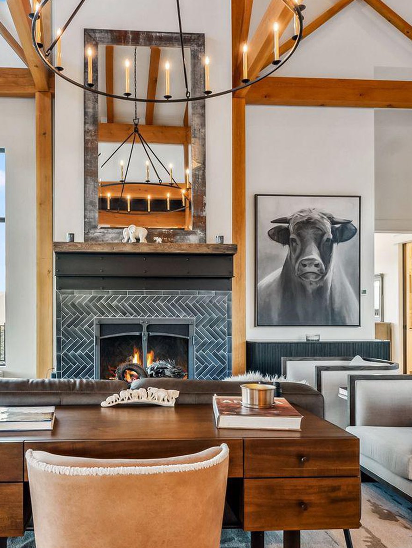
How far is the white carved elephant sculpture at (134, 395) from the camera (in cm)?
234.8
